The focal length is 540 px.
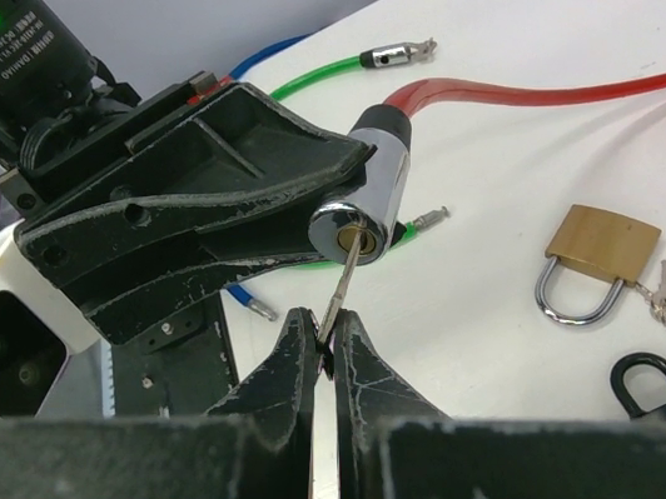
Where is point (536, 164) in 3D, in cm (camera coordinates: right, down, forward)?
(18.3, -7.6, 48.6)

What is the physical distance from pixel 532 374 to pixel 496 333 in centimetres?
4.1

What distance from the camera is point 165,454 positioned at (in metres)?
0.033

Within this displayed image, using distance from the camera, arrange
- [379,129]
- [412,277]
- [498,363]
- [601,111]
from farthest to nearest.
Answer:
[601,111] → [412,277] → [498,363] → [379,129]

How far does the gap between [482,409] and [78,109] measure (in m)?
0.315

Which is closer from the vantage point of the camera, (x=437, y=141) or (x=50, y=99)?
(x=50, y=99)

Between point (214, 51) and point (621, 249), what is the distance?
0.590 metres

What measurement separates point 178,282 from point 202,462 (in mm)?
173

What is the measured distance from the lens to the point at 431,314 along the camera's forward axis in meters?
0.438

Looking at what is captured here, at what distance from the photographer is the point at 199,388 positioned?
0.472 metres

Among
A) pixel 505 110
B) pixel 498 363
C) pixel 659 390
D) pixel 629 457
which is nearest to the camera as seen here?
pixel 629 457

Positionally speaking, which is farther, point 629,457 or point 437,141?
point 437,141

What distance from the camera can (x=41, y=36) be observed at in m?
0.236

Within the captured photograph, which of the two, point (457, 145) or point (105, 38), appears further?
point (105, 38)

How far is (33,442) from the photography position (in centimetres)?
3.4

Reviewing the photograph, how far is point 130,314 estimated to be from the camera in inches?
8.04

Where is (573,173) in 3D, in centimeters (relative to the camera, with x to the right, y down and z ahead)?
(20.9, -6.6, 46.7)

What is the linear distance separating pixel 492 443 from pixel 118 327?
0.645 ft

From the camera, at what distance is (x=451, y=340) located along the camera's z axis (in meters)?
0.418

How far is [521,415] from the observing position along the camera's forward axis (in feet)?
1.212

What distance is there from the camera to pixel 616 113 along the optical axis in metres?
0.487

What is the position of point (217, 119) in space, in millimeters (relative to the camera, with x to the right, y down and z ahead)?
(-44, -49, 205)

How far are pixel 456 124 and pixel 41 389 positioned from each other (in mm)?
451
